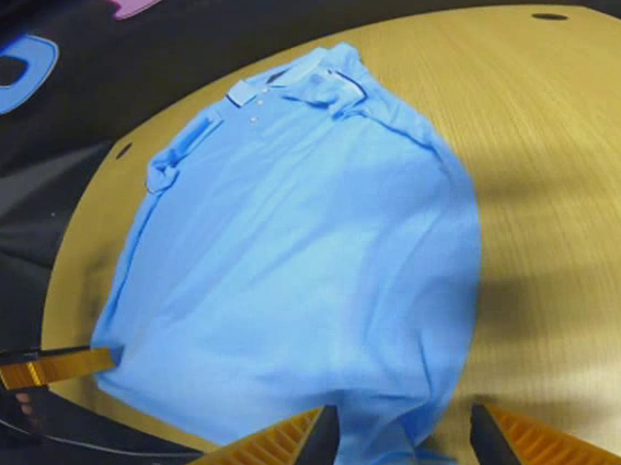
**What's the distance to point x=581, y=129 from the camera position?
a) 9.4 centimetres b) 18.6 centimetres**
b

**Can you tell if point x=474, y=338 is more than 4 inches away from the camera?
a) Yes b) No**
a

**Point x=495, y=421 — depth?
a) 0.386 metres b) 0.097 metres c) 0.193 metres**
b

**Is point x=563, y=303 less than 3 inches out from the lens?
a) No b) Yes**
a

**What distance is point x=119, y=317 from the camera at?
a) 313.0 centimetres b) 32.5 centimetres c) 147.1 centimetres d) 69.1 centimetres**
b

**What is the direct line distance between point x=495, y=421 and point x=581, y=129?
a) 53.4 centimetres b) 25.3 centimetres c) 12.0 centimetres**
b

